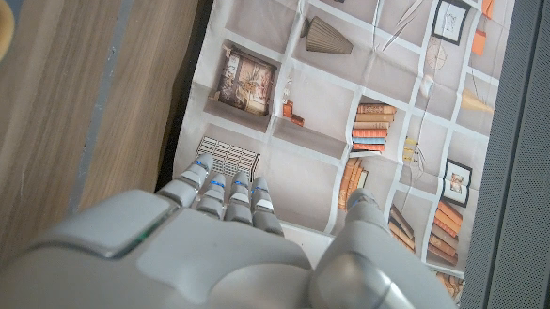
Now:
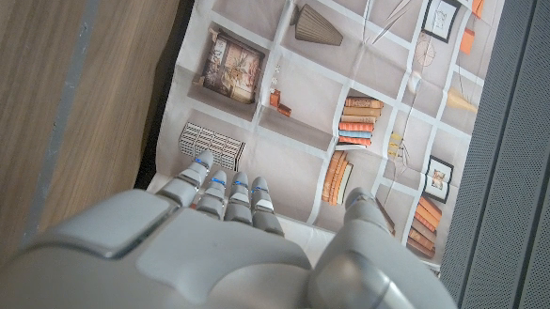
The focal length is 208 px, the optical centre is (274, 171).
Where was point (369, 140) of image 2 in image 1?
[384, 146]
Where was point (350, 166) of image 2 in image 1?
[365, 173]
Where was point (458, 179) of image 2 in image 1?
[477, 182]
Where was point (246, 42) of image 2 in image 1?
[258, 56]
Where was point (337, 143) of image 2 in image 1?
[351, 150]
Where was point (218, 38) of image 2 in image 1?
[231, 54]
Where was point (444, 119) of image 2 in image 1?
[459, 122]
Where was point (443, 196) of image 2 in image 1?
[462, 200]
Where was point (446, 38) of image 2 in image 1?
[456, 41]
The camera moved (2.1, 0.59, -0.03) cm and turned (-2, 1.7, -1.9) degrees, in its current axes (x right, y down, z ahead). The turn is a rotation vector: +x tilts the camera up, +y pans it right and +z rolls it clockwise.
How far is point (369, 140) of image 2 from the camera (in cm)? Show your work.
In image 1: (384, 146)
Lens distortion: small
Corrected for the turn = (384, 146) rotated by (2, -1.7, 1.9) degrees = (378, 143)
Shift in x = 378 - 369 = 9 px, too small to triangulate
Depth ≈ 56.1 cm
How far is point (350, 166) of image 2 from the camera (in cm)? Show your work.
In image 1: (365, 173)
Lens distortion: small
Corrected for the turn = (365, 173) rotated by (2, -1.7, 1.9) degrees = (358, 169)
Shift in x = 358 - 350 = 8 px, too small to triangulate
Depth ≈ 54.6 cm
